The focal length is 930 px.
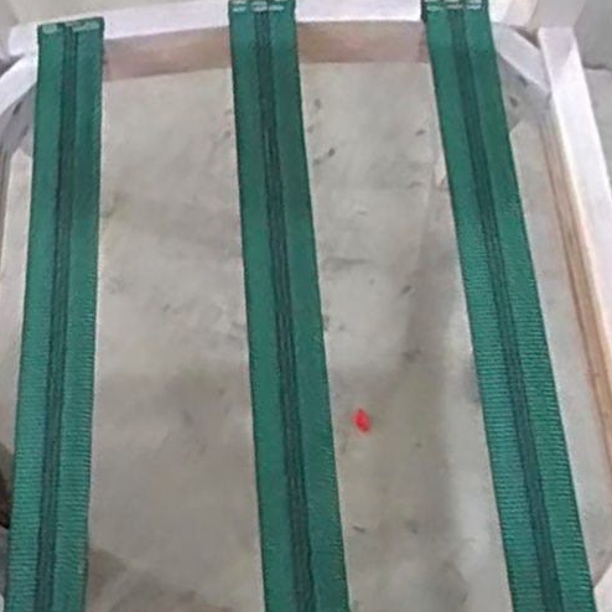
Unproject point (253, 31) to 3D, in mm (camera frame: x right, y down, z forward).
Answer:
(-37, -191, 636)

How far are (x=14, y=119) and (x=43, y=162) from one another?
5.8 centimetres

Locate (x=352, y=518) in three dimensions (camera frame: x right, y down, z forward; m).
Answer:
(0.046, 0.211, 0.936)

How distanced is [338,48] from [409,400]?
43.3 centimetres

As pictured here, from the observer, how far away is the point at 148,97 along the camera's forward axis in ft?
3.618

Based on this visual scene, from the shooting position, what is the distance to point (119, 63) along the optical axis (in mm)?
674

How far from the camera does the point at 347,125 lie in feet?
3.572

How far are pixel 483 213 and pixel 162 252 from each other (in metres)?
0.526

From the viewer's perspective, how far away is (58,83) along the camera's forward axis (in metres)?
0.624

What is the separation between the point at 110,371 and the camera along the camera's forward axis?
39.45 inches

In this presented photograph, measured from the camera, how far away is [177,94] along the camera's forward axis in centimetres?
109.7

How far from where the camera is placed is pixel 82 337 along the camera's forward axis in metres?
0.572

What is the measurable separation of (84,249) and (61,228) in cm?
2.2

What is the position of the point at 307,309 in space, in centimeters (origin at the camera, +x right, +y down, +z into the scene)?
(0.1, 0.1, 57.2)

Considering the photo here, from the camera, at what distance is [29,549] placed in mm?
528

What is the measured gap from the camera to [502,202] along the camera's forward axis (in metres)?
0.595
